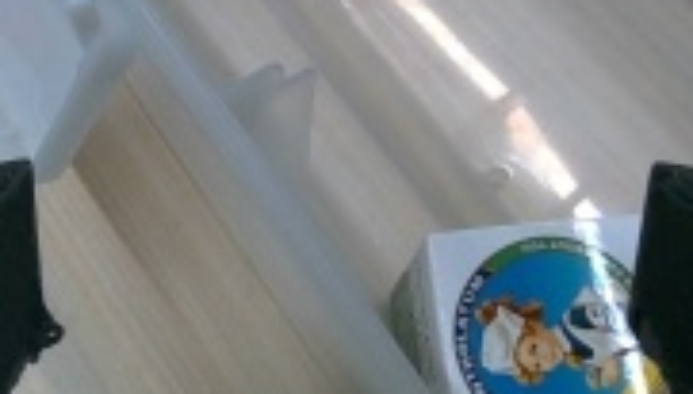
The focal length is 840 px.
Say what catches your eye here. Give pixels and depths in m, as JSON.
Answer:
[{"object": "small carton", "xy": [553, 350], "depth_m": 0.154}]

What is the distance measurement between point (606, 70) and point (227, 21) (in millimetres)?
113

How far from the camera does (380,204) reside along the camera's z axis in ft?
0.765

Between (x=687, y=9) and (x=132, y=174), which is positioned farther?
(x=687, y=9)

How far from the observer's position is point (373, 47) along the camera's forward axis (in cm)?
24.9

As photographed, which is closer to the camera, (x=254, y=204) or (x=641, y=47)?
(x=254, y=204)

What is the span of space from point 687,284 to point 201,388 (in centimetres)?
14.8

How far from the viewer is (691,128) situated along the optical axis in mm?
249

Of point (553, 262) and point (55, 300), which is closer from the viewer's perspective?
point (553, 262)

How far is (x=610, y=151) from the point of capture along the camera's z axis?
24.4 cm

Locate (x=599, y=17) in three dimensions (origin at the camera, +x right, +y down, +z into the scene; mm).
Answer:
(76, -55, 259)

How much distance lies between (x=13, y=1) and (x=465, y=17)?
0.451 feet

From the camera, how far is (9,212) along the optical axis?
8.3 centimetres

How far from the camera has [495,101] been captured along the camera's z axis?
0.247 m

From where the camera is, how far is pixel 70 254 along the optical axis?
0.223 metres

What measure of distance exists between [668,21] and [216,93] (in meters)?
0.138

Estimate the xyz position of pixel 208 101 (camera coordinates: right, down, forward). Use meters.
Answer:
(-0.040, -0.028, 0.238)

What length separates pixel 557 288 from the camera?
157mm
